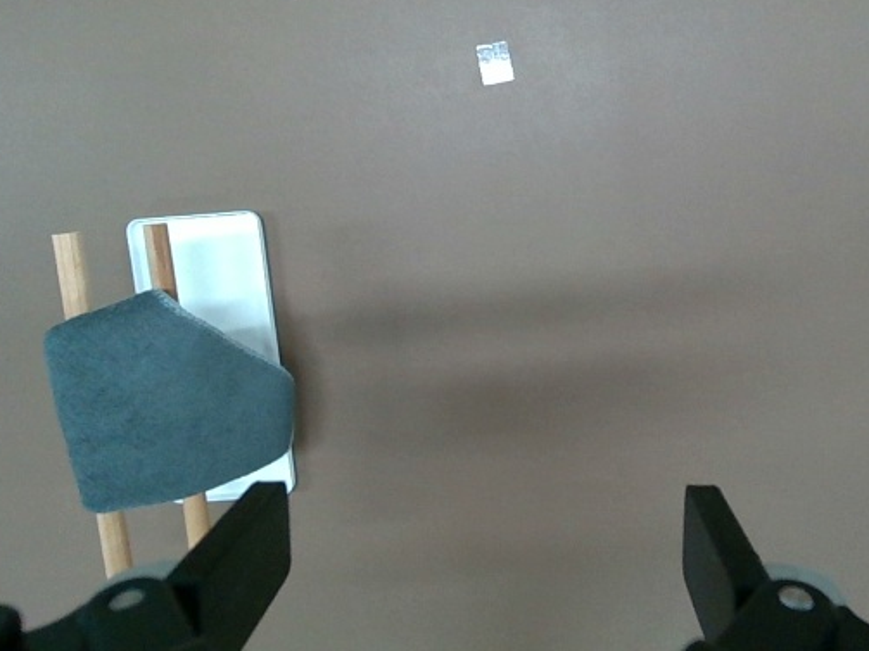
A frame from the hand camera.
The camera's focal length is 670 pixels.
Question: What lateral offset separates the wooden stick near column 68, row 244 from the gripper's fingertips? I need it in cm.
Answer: 27.7 cm to the left.

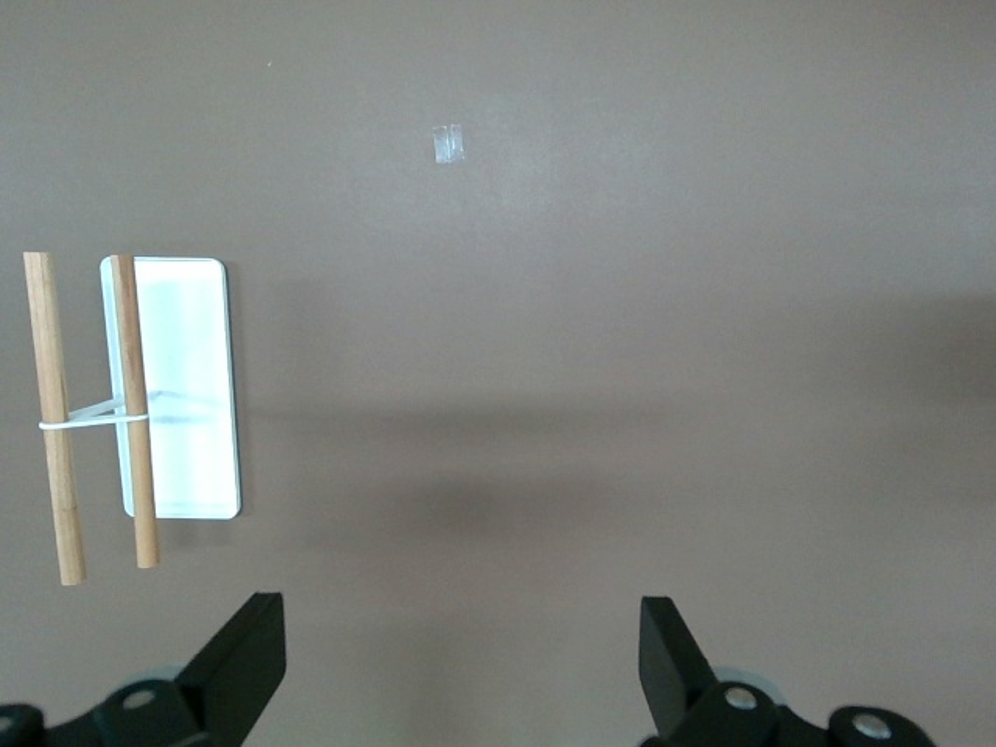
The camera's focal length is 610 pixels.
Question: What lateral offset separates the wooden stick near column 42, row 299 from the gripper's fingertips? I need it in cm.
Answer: 30.3 cm to the left.

